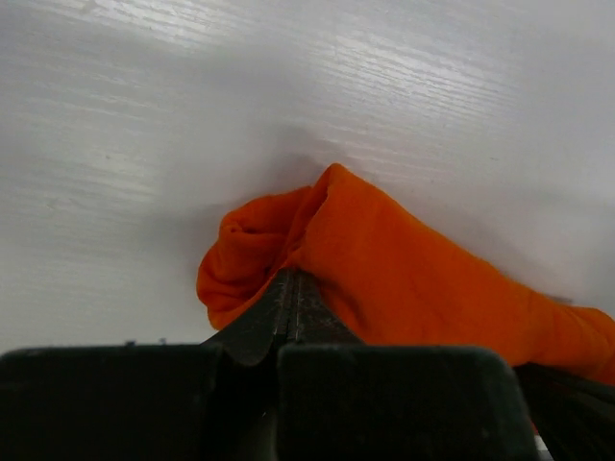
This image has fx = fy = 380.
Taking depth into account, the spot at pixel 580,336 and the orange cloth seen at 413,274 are 110 millimeters apart.
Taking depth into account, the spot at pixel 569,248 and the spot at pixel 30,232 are 279 millimeters apart.
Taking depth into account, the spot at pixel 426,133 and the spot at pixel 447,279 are 68 millimeters apart.
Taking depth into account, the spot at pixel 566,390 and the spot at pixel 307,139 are 176 millimeters apart.
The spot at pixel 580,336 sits 192 millimeters from the camera.
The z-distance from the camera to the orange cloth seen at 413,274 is 157 millimeters.
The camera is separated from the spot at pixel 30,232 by 153 millimeters.
